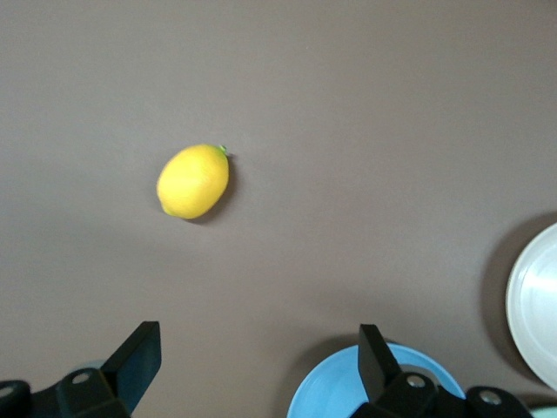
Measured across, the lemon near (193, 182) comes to 7.3 centimeters.
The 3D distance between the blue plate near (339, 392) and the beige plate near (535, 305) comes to 23.3 centimeters.
